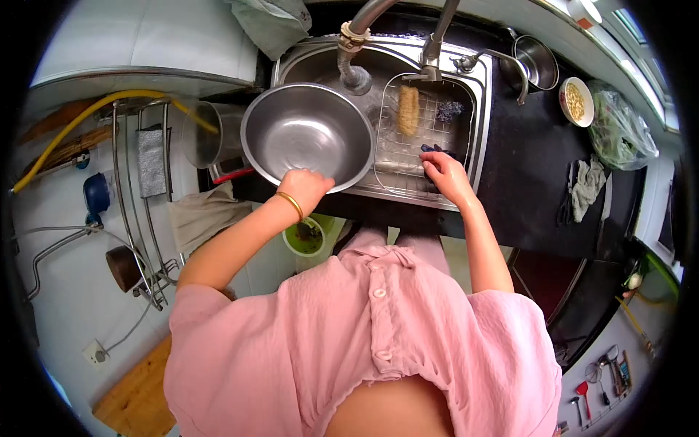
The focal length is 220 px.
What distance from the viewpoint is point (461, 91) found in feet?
1.69

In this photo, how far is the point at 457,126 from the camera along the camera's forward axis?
0.58m

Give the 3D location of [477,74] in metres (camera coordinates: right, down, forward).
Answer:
(0.311, -0.327, 0.399)

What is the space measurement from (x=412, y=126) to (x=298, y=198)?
38.6 cm

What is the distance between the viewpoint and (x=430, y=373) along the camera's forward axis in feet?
0.46

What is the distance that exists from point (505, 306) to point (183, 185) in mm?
832

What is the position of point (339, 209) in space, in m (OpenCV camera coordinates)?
(-0.031, -0.003, 0.774)

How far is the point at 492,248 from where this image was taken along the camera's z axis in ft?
1.08

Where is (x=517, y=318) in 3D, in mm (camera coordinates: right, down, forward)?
(195, 124, 180)

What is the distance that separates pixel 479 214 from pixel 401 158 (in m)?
0.38

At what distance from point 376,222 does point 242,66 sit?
62.5cm

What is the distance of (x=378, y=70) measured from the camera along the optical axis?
626mm

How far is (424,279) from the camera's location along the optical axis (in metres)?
0.28

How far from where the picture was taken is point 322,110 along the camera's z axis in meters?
0.52

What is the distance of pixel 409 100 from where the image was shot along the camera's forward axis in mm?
518

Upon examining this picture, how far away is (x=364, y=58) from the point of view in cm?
61.3
